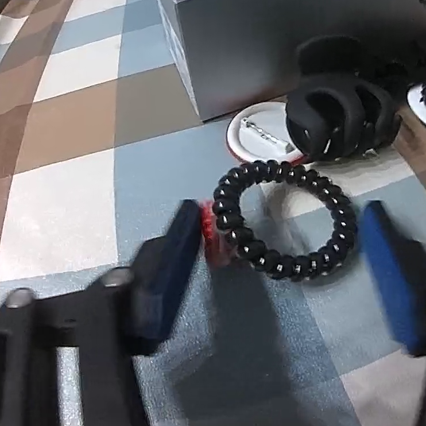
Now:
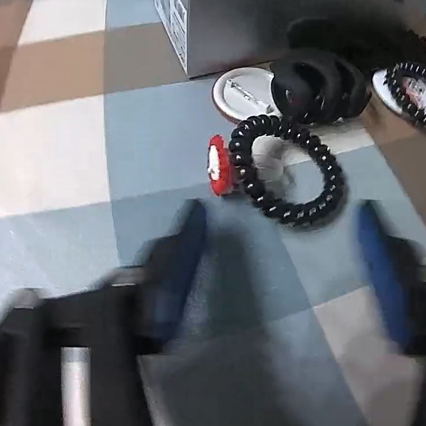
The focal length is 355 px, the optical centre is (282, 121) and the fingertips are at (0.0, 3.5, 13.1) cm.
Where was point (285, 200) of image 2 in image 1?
[292, 255]
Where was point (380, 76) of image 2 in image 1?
[415, 92]
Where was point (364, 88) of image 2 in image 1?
[393, 111]
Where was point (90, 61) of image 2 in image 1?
[102, 112]
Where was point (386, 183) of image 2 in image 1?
out of view
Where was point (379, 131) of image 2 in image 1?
[417, 157]
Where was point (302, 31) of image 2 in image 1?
[316, 54]
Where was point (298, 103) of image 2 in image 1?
[315, 138]
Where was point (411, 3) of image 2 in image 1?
out of view
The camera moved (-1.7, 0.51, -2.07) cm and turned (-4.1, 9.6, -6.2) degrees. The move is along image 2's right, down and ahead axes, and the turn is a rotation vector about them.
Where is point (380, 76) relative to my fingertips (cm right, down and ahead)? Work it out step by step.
In image 1: (415, 92)
Lens distortion: too large to triangulate
Depth ≈ 20.2 cm
Right of the camera ≈ 5.8 cm
Down from the camera ≈ -2.7 cm
From the fingertips = (right, down, depth) − fingertips = (5.8, -2.7, 20.2) − (0.0, 3.5, 13.1) = (5.8, -6.2, 7.1) cm
Would closing now pinch that exact spot? no
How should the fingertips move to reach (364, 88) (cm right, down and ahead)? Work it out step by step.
In image 1: (393, 111)
Lens distortion: small
Without the rotation = (393, 111) rotated by (4.1, -9.6, 6.2) degrees = (333, 95)
Parallax in x = 333 − 364 = -31 px
Pixels from centre = 333 − 282 = 51 px
Depth = (focal length × move right − pixels from centre × move ahead) / parallax = (355 × (-1.7) − 51 × (-2.07)) / (-31) = (-603.5 − (-105.57)) / (-31) = -497.93 / (-31) = 16.1 cm
Right of the camera = (x − centre x) × depth / focal length = (364 − 282) × 16.1 / 355 = 3.7 cm
Down from the camera = (y − centre y) × depth / focal length = (88 − 121) × 16.1 / 355 = -1.5 cm
From the fingertips = (right, down, depth) − fingertips = (3.7, -1.5, 16.1) − (0.0, 3.5, 13.1) = (3.7, -5.0, 3.0) cm
Would closing now pinch that exact spot? no
